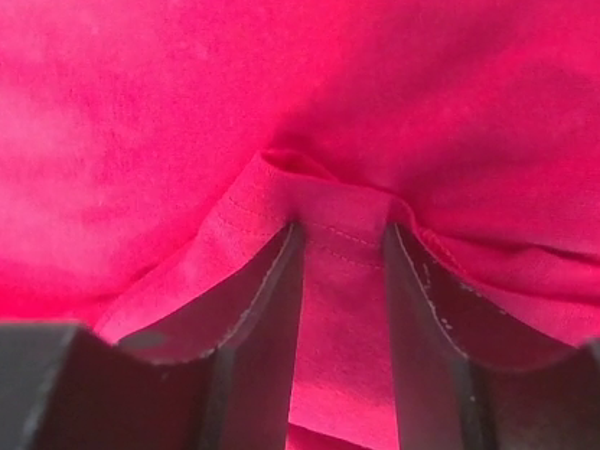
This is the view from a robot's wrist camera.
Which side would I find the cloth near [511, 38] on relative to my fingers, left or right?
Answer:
right
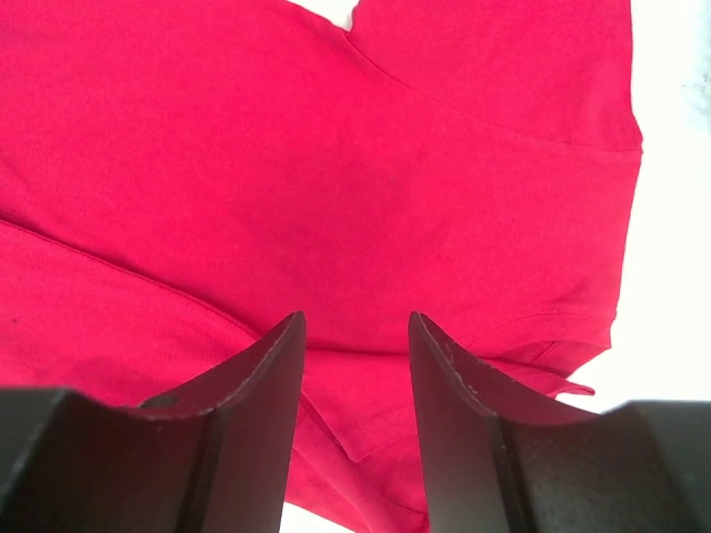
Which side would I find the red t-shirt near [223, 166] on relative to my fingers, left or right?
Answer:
left
